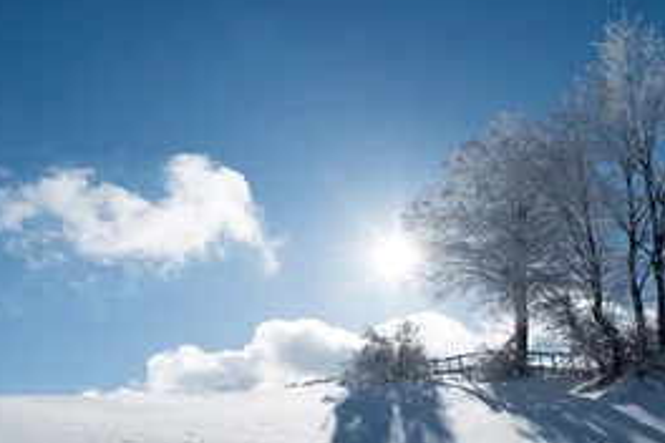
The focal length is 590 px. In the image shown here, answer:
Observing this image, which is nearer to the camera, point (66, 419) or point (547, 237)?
point (66, 419)

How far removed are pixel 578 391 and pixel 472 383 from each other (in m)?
4.52

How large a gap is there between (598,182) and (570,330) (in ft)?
14.7

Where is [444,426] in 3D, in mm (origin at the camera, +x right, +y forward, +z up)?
(2252, 11073, -3885)

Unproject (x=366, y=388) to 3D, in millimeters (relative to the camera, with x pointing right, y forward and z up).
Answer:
(1457, 19942, -5505)

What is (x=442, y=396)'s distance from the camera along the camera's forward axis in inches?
621

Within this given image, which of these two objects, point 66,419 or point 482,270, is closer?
point 66,419

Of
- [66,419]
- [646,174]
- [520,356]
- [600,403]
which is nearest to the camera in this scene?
[66,419]

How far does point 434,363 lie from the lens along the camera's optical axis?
26.1 metres

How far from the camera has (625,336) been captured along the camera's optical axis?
1483 cm

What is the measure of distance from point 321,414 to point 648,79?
12.9m

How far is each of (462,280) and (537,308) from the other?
4.16 m

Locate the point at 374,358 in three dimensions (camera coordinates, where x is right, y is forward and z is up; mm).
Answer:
(2231, 26201, -5964)

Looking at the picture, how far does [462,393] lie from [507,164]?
867cm

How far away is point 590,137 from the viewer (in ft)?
53.9

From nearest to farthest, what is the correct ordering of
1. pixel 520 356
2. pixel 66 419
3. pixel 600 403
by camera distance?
pixel 66 419, pixel 600 403, pixel 520 356

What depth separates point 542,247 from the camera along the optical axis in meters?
17.8

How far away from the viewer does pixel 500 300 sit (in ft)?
65.4

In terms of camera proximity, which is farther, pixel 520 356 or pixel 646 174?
pixel 520 356

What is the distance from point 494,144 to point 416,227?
4.59 meters

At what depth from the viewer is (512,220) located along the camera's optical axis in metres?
19.9

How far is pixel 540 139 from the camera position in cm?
1851

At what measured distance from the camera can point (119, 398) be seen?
1473 cm
